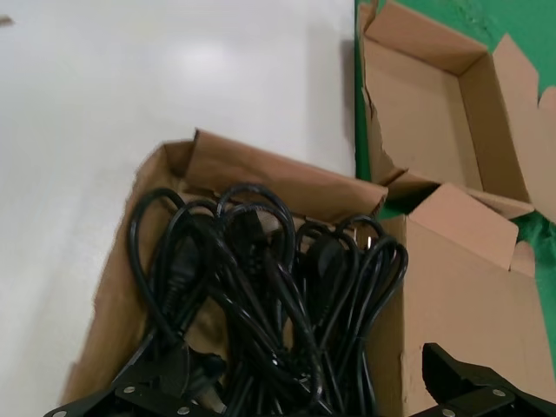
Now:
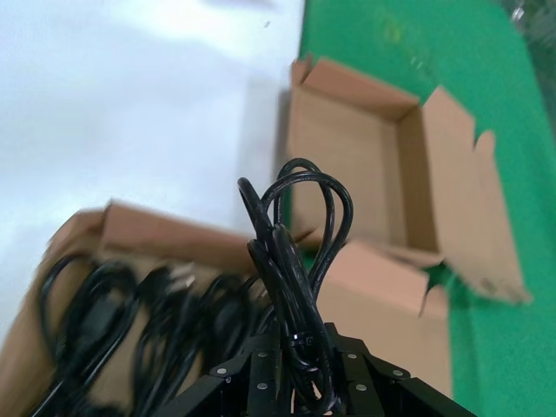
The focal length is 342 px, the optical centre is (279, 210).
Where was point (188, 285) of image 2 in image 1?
[276, 229]
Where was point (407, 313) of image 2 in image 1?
[496, 267]
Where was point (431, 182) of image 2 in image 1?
[511, 130]
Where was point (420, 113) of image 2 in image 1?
[491, 59]
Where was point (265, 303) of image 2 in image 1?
[364, 245]
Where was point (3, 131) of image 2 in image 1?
[69, 69]
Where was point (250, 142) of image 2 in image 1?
[318, 89]
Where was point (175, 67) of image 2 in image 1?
[236, 11]
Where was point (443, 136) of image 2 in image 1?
[513, 87]
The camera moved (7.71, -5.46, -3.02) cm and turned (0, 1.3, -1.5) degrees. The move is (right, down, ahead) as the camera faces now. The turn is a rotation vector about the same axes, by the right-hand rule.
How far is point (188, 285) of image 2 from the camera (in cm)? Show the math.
In image 1: (276, 229)
Lens distortion: small
Corrected for the turn = (276, 229) rotated by (0, -1.3, 1.5) degrees = (268, 229)
Shift in x = 268 - 188 = 80 px
Pixels from centre = 268 - 279 = -11 px
Depth = (focal length · move right - pixels from centre · move ahead) / shift = (342 · 7.71 - (-11) · (-3.02)) / 80 = (2636.82 - 33.22) / 80 = 2603.6 / 80 = 32.5 cm
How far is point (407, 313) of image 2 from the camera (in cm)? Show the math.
In image 1: (496, 267)
Lens distortion: small
Corrected for the turn = (496, 267) rotated by (0, -1.3, 1.5) degrees = (484, 272)
Shift in x = 484 - 407 = 77 px
Pixels from centre = 484 - 279 = 205 px
Depth = (focal length · move right - pixels from centre · move ahead) / shift = (342 · 7.71 - 205 · (-3.02)) / 77 = (2636.82 - (-619.1)) / 77 = 3255.92 / 77 = 42.3 cm
